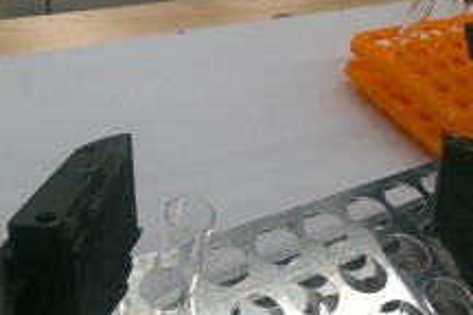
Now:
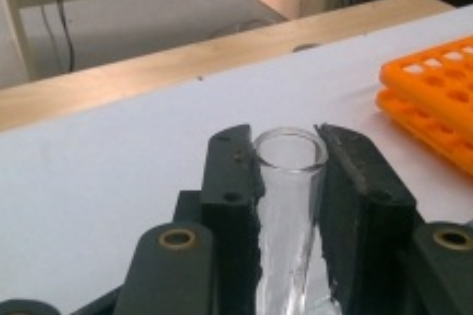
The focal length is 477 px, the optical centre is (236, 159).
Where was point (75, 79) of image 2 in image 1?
[55, 20]
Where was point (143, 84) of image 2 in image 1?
[124, 32]
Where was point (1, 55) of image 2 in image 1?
out of view
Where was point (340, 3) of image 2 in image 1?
out of view
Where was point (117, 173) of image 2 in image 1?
[94, 109]
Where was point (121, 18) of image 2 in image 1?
out of view
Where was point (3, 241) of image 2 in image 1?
out of view
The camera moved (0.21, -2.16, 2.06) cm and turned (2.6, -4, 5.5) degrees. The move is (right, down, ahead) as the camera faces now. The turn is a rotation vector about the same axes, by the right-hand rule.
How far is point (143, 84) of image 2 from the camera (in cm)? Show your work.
Match in image 1: (124, 32)
Lens distortion: small
With the camera's turn undone = (124, 32) rotated by (-2.6, 4, -5.5) degrees = (149, 66)
Parallax in y = 66 - 84 = -18 px
Pixels from centre = 66 - 159 = -93 px
Depth = (focal length · move down - pixels from centre · move ahead) / parallax = (477 · (-2.16) - (-93) · 2.06) / (-18) = (-1030.32 - (-191.58)) / (-18) = -838.74 / (-18) = 46.6 cm
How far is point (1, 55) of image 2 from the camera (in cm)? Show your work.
Match in image 1: out of view, so can't triangulate
Estimated depth ≈ 190.2 cm
